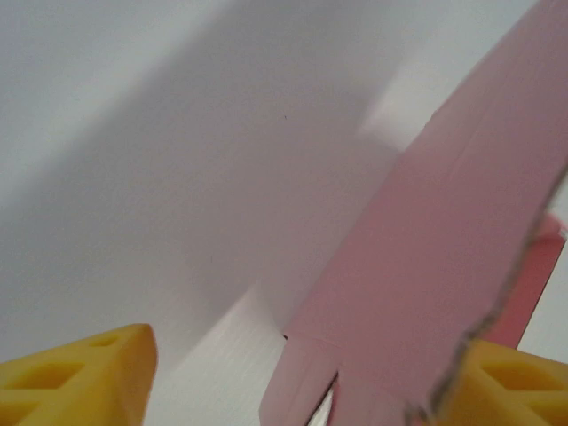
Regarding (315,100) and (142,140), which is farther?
(315,100)

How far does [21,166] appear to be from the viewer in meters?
0.21

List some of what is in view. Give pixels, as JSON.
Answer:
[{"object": "pink side panel", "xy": [426, 266]}]

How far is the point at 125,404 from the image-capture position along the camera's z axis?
0.08 meters

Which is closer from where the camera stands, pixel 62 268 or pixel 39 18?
pixel 62 268

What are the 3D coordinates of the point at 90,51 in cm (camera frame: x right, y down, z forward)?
(-13.0, -11.0, 23.5)

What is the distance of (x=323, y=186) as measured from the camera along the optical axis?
24.7 cm

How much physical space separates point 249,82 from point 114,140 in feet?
0.34

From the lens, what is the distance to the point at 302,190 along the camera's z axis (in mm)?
243

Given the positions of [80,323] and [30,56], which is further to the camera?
[30,56]

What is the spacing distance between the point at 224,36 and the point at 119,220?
0.16 metres

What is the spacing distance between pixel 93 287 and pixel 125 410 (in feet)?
0.47

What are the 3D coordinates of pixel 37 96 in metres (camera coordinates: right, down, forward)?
(-0.156, -0.075, 0.220)

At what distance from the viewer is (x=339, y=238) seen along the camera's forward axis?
0.787 feet

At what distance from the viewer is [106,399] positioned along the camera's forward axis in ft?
0.23

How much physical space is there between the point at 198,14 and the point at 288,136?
0.12m

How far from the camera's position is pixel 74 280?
0.653ft

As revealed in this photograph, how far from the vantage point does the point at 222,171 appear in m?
0.23
